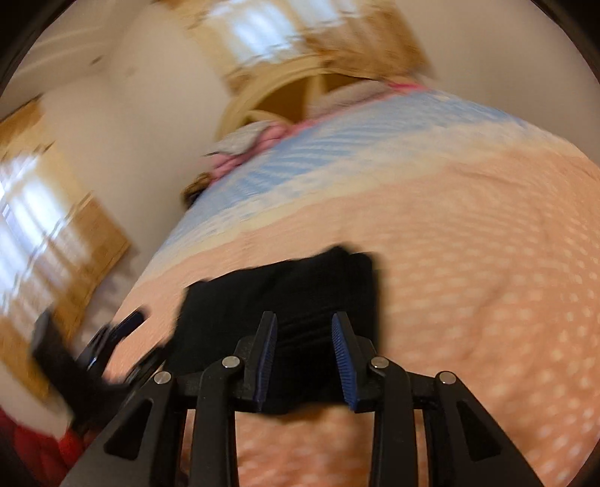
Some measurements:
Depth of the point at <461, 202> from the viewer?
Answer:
It's about 21.5 cm away.
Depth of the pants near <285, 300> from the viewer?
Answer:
It's about 23.4 cm away.
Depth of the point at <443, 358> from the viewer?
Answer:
It's about 12.4 cm away.
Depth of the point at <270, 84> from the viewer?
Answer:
It's about 139.5 cm away.
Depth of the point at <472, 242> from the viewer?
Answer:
It's about 17.2 cm away.
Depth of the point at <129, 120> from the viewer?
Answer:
It's about 155.2 cm away.
